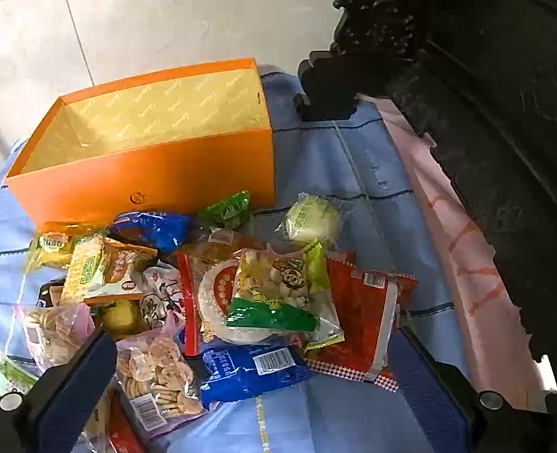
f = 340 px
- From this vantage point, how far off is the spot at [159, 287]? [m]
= 0.282
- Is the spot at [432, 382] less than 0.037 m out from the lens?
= no
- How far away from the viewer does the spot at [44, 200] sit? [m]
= 0.342
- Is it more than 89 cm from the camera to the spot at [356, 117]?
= no
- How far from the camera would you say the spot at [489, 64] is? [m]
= 0.310
